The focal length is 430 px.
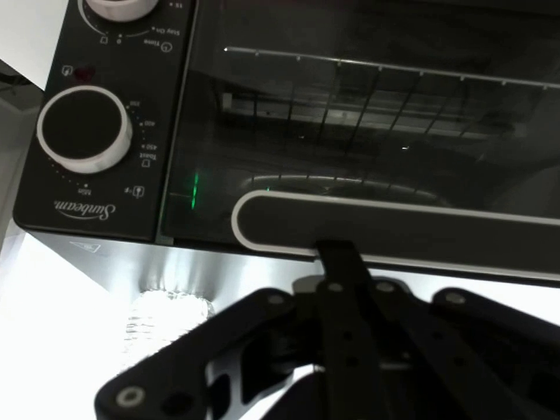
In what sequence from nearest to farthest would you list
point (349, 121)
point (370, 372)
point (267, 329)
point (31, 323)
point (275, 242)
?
point (370, 372)
point (267, 329)
point (275, 242)
point (349, 121)
point (31, 323)

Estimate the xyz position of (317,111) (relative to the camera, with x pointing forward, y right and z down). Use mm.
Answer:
(252, 22, -58)

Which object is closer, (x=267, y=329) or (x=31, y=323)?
(x=267, y=329)

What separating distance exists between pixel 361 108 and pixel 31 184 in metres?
0.183

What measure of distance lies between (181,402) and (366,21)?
23.7 cm

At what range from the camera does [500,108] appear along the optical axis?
0.257 meters

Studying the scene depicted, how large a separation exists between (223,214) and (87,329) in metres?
0.890

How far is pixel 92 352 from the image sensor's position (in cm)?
93.8

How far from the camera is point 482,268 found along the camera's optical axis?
0.187m

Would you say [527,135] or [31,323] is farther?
[31,323]

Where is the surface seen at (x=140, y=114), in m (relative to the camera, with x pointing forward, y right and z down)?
(0.221, -0.073, -0.050)

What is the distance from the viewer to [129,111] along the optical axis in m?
0.220

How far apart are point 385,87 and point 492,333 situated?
0.579 feet

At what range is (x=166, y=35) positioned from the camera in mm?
235

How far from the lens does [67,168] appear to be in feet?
0.682

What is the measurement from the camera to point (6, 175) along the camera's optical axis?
1.767 meters

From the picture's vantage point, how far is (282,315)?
0.375ft
